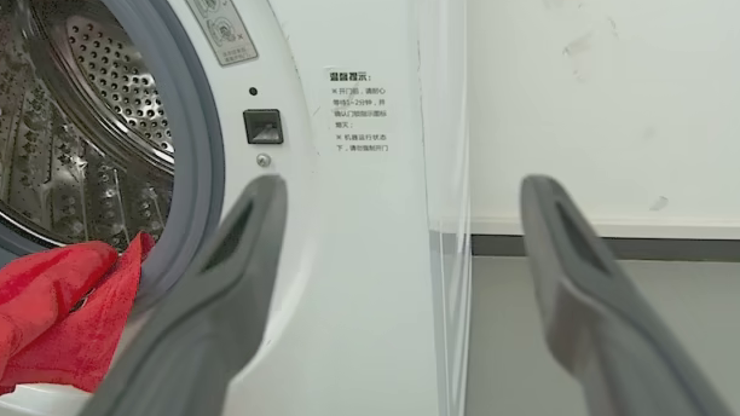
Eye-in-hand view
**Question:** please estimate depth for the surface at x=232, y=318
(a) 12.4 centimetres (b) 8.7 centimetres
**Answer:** b

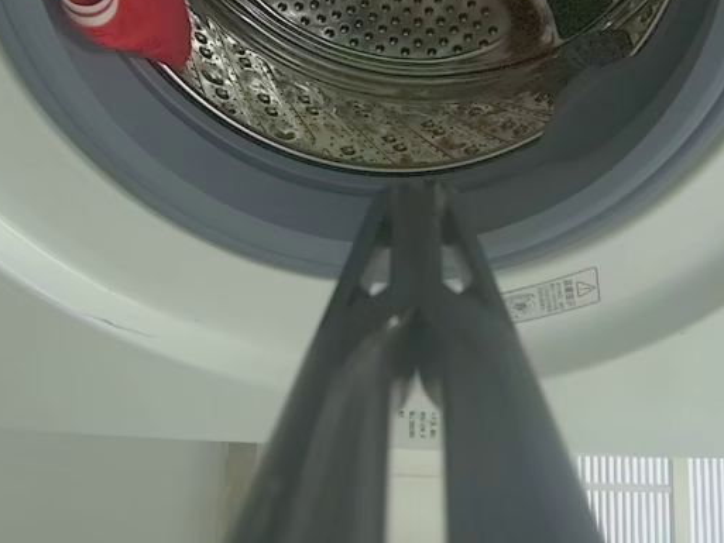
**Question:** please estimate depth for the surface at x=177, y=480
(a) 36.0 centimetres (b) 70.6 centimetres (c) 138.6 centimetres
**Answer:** c

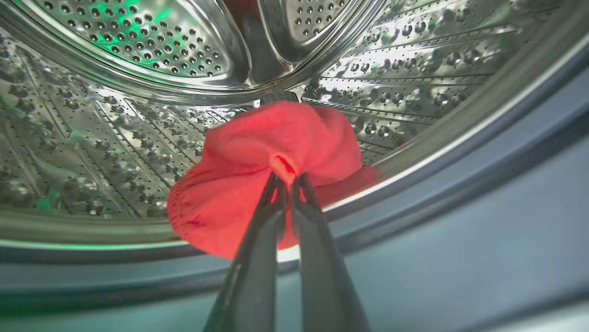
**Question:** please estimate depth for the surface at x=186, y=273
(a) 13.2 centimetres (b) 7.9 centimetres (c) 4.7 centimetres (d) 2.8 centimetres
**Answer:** a

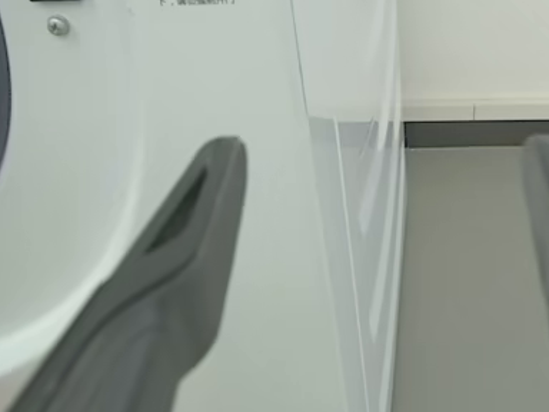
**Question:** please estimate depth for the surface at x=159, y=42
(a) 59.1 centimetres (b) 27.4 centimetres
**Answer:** b

